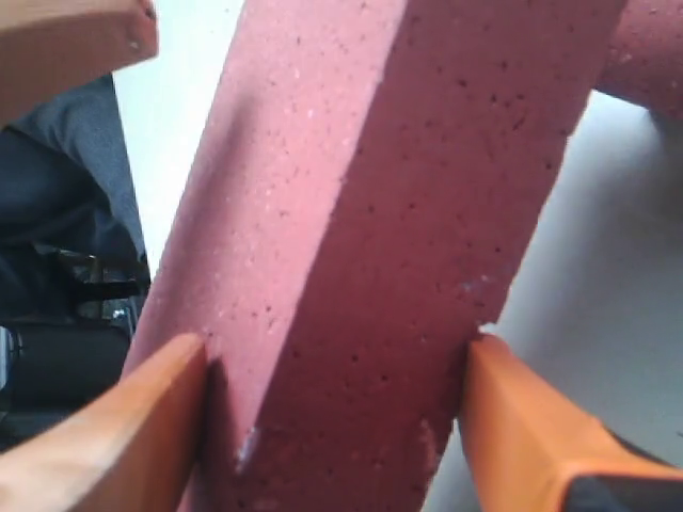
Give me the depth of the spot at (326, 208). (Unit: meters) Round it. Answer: 0.10 m
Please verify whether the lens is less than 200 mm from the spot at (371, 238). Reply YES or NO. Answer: YES
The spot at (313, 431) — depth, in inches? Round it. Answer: 4 in
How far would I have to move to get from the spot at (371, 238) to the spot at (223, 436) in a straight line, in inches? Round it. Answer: 2 in
